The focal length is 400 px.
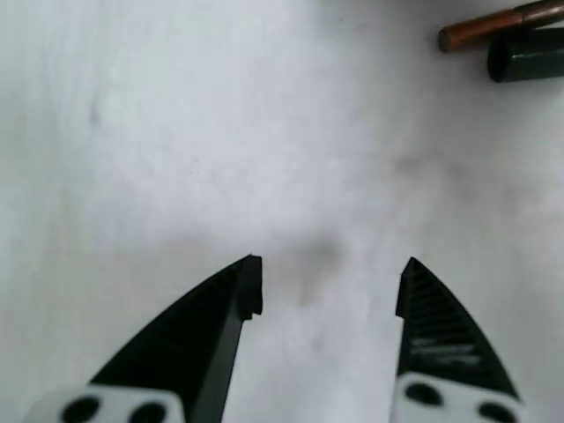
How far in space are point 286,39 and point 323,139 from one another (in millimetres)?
49

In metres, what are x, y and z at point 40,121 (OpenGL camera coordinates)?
(-0.103, 0.038, -0.170)

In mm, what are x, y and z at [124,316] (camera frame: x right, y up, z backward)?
(-60, -40, -153)

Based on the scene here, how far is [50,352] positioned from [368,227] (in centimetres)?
13.1

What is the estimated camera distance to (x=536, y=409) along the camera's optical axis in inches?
5.55

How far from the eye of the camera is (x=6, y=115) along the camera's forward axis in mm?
171

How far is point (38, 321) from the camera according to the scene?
15.4cm

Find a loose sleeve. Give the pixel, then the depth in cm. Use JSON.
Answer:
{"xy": [529, 57], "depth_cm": 14.9}

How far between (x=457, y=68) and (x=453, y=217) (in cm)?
6.4

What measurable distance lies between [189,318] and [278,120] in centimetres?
9.4

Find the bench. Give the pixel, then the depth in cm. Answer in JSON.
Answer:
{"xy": [177, 132], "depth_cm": 16.6}

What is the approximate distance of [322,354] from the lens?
14.7 cm

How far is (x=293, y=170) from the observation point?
0.530 ft

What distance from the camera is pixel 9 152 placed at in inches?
6.58

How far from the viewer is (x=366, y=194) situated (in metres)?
0.158

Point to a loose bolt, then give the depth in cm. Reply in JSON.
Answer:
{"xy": [502, 21], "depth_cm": 15.8}

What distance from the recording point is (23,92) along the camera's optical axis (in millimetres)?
173
